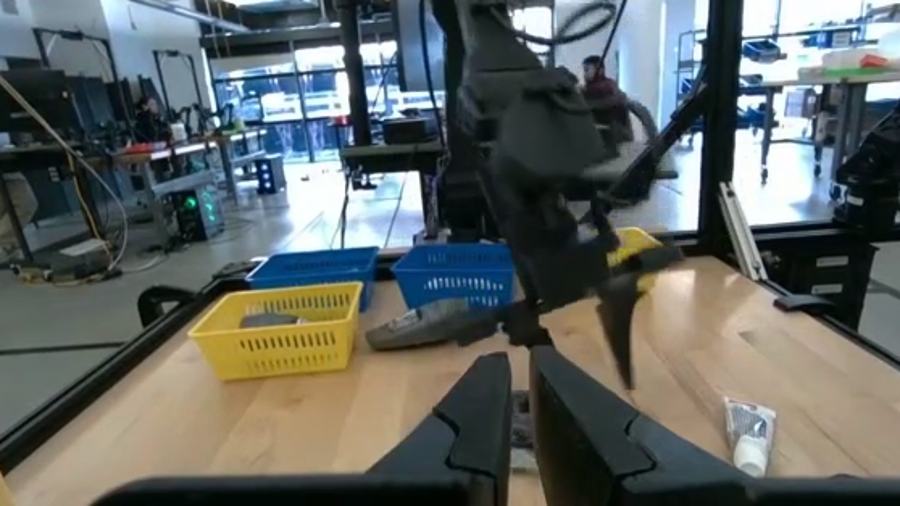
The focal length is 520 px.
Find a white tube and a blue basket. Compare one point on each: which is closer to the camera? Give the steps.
White tube: at (749, 418), depth ≈ 37.6 cm
Blue basket: at (308, 268), depth ≈ 70.0 cm
Compare the depths: 37.6 < 70.0
Answer: white tube
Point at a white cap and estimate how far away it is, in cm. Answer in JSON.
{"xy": [749, 452], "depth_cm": 33.0}
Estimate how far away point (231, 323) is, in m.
0.544
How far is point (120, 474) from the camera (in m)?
0.389
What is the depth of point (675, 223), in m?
0.867
